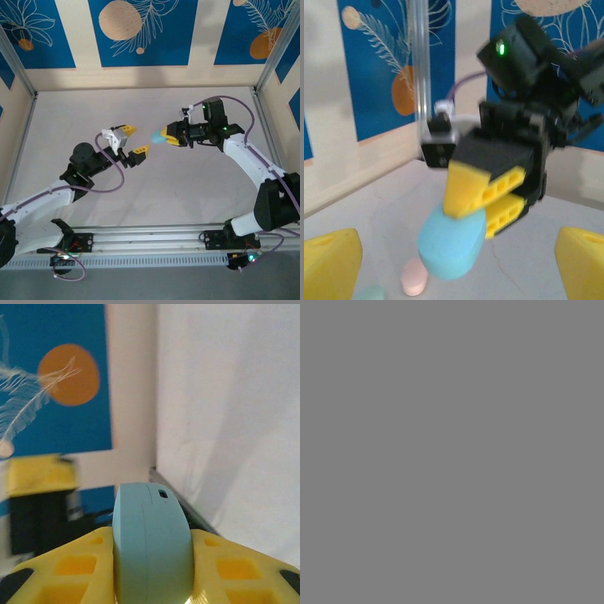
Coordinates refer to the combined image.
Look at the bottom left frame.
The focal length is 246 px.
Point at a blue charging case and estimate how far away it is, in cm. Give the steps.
Pixel: (152, 541)
Opposite edges: (114, 546), (191, 541)
Apparent span = √((191 - 114)² + (546 - 541)²) = 77 px
Physical span ≈ 2.5 cm
Depth = focal length · physical span / apparent span = 246 · 2.5 / 77 = 8.0 cm
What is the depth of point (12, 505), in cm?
19.3
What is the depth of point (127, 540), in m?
0.074
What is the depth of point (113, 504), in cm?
83.8
